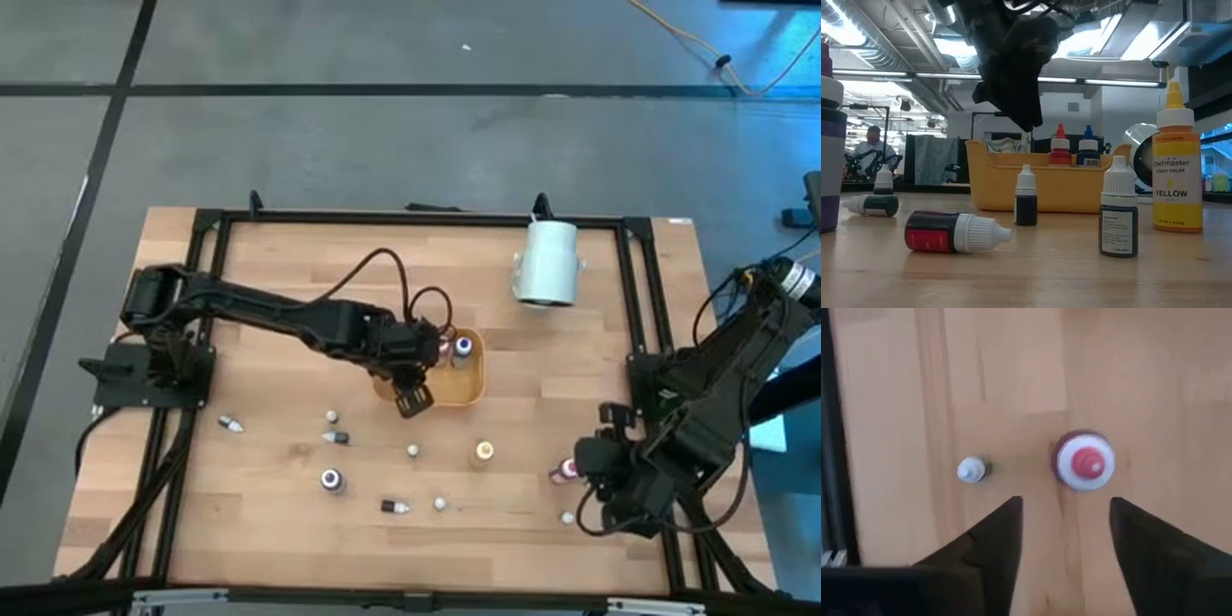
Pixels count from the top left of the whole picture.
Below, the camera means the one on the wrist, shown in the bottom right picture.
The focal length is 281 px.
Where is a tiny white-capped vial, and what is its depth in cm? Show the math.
Pixel: (970, 469)
Endpoints: (974, 456), (974, 482)
Apparent size = 482 - 456 = 26 px
True size ≈ 1.8 cm
Distance = focal length * true size / apparent size = 281 * 1.8 / 26 = 19.5 cm
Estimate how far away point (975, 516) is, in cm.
23.4
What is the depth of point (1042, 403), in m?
0.226
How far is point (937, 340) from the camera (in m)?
0.225
